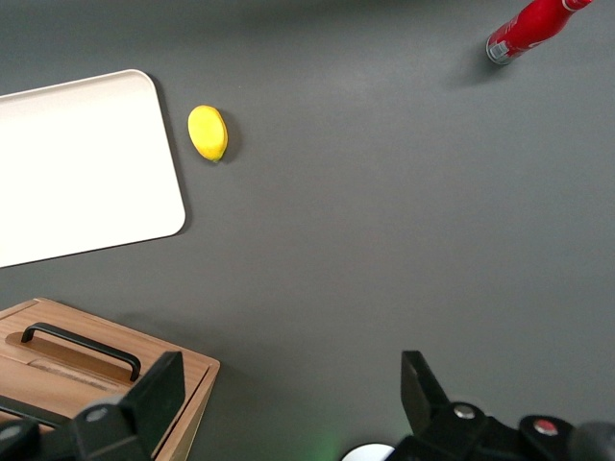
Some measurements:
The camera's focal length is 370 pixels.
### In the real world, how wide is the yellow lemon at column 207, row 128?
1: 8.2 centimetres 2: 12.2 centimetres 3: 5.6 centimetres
3

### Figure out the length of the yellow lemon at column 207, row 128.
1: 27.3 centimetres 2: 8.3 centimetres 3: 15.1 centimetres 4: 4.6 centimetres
2

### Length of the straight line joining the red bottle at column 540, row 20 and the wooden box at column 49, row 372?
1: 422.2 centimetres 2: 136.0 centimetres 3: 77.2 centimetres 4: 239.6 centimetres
3

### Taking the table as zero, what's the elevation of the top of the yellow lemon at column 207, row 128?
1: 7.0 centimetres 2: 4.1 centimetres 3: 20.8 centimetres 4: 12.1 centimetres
2

